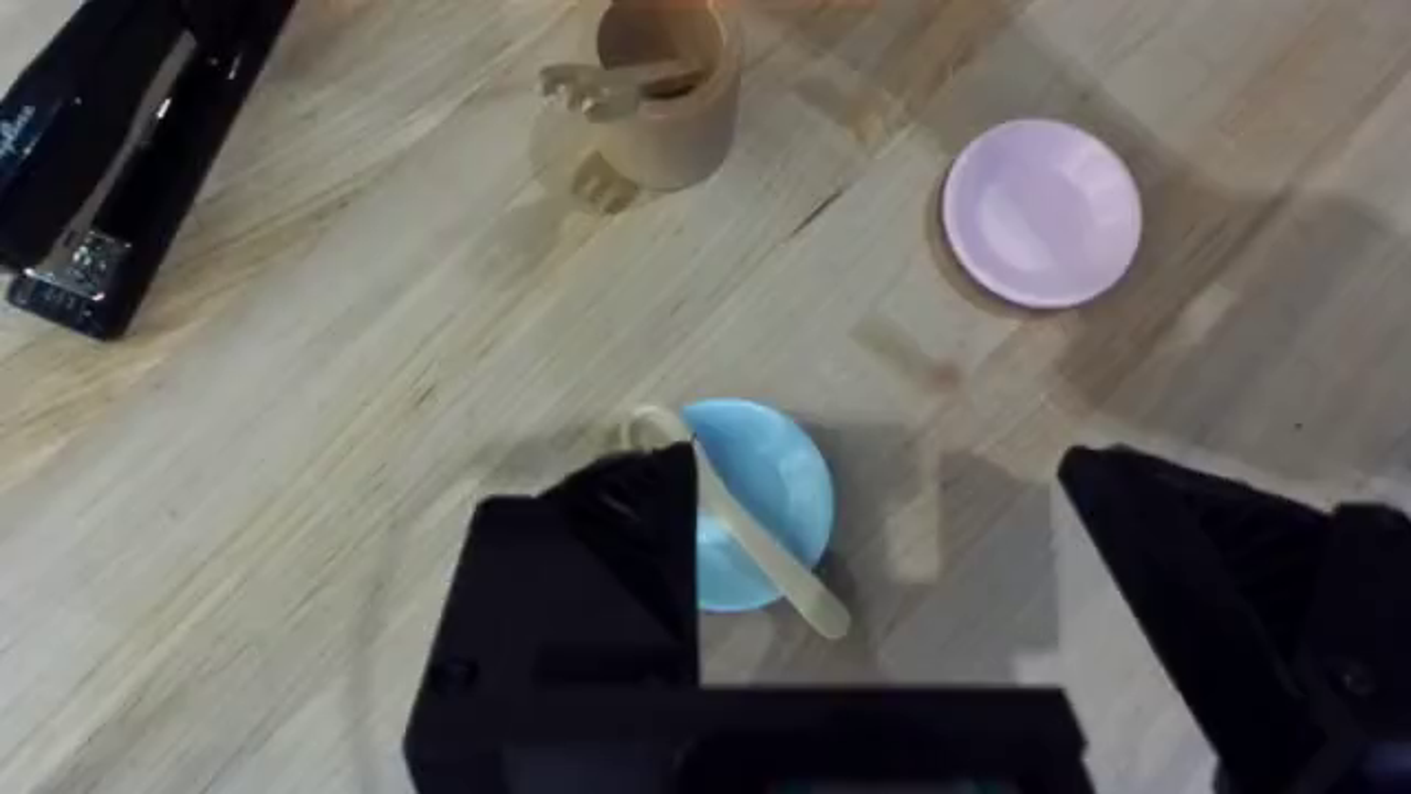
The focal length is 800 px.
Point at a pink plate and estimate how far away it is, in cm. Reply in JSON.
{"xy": [1039, 215], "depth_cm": 32.8}
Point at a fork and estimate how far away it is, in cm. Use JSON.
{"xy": [589, 89], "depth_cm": 27.7}
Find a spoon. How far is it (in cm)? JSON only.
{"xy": [746, 537], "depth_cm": 28.9}
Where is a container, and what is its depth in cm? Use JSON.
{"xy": [671, 111], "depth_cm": 27.6}
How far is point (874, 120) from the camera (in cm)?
33.9
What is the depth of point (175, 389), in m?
0.313
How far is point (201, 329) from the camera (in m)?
0.317
